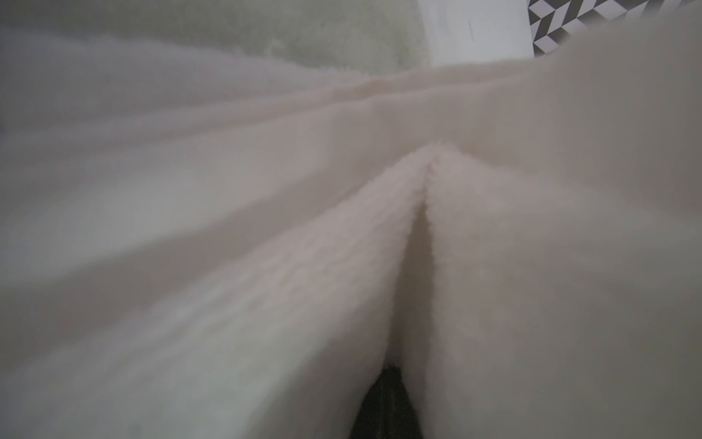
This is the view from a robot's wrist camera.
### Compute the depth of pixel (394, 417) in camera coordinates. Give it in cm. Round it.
It's roughly 7 cm from the lens.

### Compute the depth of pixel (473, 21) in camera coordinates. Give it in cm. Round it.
It's roughly 24 cm from the lens.

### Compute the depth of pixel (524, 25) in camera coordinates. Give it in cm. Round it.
It's roughly 35 cm from the lens.

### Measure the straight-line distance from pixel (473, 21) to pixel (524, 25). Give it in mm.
That's roughly 190 mm.

